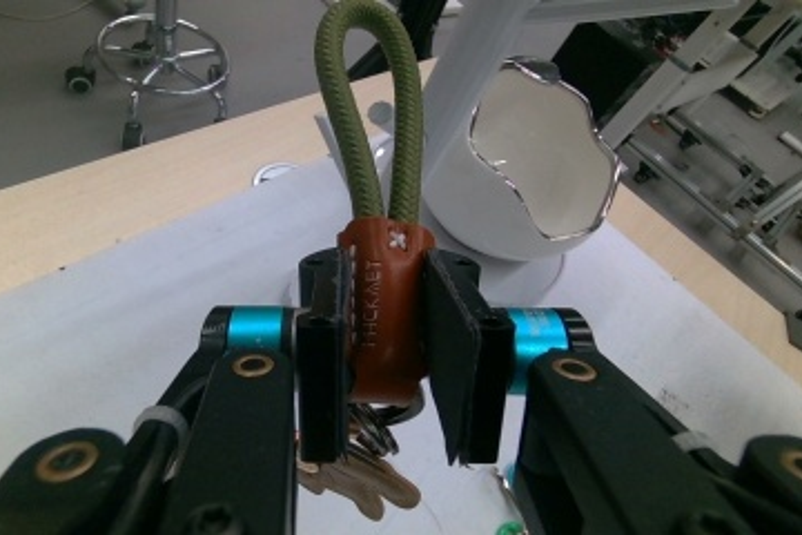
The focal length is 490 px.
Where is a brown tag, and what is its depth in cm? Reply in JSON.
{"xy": [386, 244], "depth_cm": 11.4}
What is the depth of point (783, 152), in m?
2.431
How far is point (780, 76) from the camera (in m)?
2.621
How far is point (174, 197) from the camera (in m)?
0.327
